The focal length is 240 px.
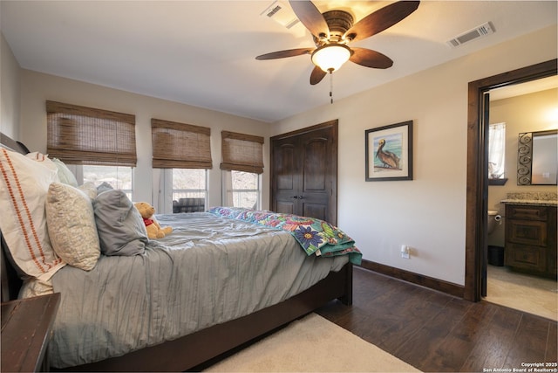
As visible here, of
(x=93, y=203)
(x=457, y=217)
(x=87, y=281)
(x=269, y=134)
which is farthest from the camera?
(x=269, y=134)

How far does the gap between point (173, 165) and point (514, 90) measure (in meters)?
4.98

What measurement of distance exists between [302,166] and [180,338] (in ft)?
10.8

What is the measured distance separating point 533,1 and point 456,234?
1988 mm

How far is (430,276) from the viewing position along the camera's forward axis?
2.64 metres

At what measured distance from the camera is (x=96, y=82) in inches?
121

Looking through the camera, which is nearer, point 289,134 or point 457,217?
point 457,217

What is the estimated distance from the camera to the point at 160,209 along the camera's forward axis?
3.63 metres

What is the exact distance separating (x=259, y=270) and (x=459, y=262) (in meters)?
2.17

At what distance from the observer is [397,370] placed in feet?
4.75

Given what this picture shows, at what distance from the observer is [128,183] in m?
3.40

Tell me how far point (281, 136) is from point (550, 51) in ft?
11.4

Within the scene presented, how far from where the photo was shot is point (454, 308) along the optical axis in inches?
86.3

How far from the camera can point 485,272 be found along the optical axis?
7.87ft

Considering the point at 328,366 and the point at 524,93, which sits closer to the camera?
the point at 328,366

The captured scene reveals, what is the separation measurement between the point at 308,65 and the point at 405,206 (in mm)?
2014

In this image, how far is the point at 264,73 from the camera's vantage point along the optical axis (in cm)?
282

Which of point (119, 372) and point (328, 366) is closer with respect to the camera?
point (119, 372)

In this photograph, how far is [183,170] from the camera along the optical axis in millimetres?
3865

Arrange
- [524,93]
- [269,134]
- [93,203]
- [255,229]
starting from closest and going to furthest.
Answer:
[93,203]
[255,229]
[524,93]
[269,134]

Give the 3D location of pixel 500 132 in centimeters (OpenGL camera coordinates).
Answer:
(335, 82, -357)

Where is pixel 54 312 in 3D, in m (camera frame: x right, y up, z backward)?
(-0.75, -0.42, -0.78)

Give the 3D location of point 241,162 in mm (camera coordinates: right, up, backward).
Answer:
(-716, 444, -4449)
